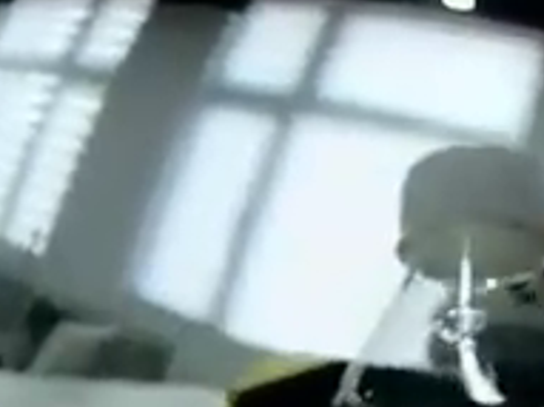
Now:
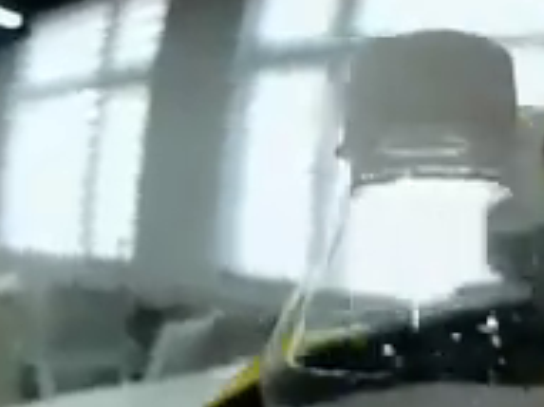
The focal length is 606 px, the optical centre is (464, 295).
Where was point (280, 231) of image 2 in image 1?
[194, 266]
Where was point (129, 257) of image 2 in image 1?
[40, 251]
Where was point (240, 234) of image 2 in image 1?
[154, 258]
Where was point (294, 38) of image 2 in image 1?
[257, 83]
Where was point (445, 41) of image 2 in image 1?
moved
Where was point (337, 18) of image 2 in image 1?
[303, 74]
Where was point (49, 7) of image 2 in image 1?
out of view
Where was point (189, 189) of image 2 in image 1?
[117, 202]
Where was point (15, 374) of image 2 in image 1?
out of view
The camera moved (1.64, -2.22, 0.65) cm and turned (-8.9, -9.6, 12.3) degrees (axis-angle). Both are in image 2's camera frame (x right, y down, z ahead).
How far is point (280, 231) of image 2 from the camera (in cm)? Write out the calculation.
Match in image 1: (194, 266)
Lens distortion: too large to triangulate
Depth: about 281.2 cm
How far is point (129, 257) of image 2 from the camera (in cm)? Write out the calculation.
Match in image 1: (40, 251)
Lens distortion: too large to triangulate
Depth: about 306.7 cm
